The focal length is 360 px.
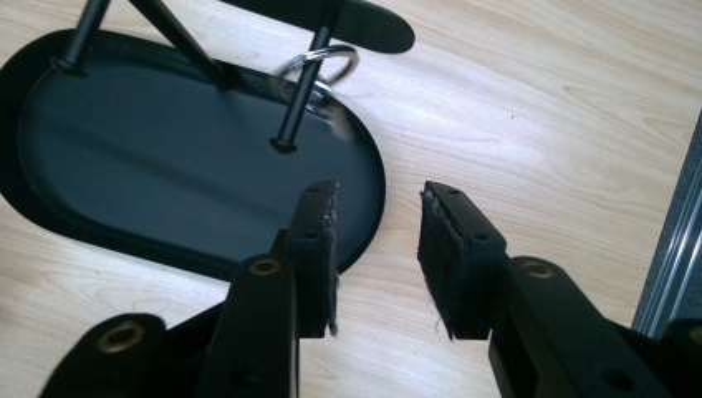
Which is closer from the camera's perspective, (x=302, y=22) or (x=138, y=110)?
(x=302, y=22)

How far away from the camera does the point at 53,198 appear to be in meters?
0.283

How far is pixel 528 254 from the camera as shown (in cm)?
30.4

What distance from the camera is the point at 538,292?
0.063 m

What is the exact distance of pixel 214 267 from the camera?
28.6 centimetres

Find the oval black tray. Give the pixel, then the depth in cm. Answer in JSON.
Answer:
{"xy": [125, 166], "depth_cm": 28.8}

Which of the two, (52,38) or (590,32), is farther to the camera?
(590,32)

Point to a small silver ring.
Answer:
(320,70)

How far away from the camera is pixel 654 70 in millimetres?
306

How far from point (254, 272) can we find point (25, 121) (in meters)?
0.323

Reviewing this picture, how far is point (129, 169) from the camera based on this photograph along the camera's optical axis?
28.8 centimetres

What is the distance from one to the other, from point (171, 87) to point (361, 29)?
0.240m

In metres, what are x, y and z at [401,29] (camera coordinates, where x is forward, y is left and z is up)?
(0.098, -0.014, 0.046)

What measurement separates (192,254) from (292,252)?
0.808 ft

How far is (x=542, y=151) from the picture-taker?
0.303 metres

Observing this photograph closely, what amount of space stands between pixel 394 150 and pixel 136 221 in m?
0.217

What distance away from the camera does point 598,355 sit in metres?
0.050

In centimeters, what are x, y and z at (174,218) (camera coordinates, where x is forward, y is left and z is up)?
(29.0, 14.2, -1.6)
